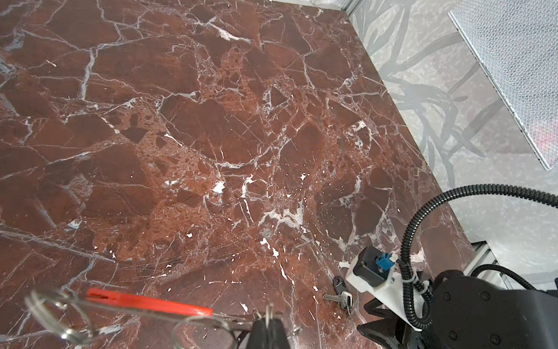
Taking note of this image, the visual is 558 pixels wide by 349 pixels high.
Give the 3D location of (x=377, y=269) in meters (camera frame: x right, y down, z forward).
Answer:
(0.110, 0.101, 0.283)

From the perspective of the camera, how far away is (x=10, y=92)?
0.284 meters

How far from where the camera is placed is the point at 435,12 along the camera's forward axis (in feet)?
2.156

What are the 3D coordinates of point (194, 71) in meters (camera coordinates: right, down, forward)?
(-0.142, -0.159, 0.424)

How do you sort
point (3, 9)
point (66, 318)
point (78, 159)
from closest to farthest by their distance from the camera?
point (66, 318)
point (78, 159)
point (3, 9)

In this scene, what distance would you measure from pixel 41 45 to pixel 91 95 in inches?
3.29

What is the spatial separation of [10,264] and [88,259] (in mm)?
63

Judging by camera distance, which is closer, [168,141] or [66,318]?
[66,318]

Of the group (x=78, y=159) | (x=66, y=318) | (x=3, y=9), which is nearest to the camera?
(x=66, y=318)

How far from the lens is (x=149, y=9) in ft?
1.403

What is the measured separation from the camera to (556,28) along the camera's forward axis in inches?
20.06

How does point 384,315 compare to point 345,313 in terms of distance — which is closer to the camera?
point 384,315

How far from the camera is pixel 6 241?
0.233 metres

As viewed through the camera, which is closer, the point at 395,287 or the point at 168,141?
the point at 395,287

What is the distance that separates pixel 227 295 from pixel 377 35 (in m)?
0.778

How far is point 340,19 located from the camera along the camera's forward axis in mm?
739

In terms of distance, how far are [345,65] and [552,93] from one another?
0.402m

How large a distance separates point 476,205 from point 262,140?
0.589m

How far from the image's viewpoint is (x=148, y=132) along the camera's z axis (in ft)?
1.133

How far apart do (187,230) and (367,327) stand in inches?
10.62

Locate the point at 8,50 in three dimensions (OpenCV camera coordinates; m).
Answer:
(-0.330, -0.140, 0.301)

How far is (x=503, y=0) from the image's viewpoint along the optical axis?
1.823ft

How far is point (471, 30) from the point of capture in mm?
541
